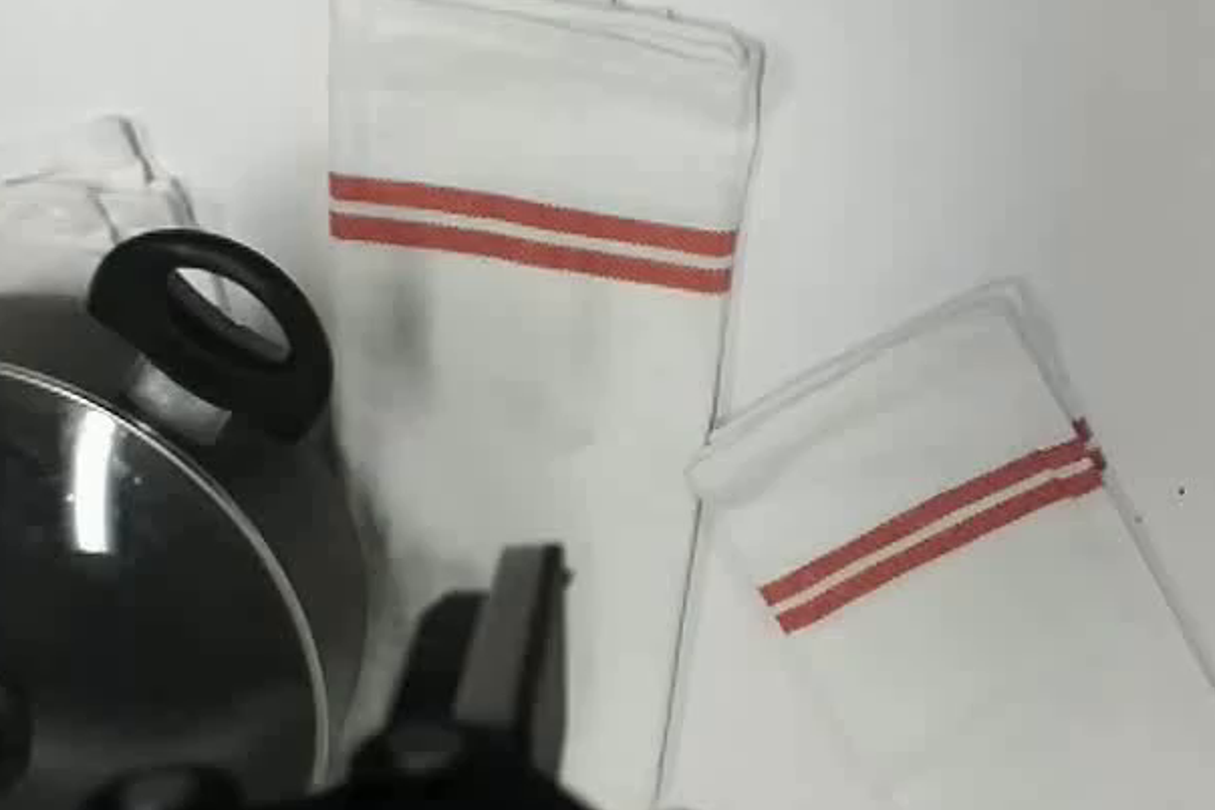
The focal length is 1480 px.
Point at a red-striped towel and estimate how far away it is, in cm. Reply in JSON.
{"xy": [911, 506], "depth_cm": 58.7}
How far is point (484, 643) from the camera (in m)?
0.132
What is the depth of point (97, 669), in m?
0.485
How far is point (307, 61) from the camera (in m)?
0.531
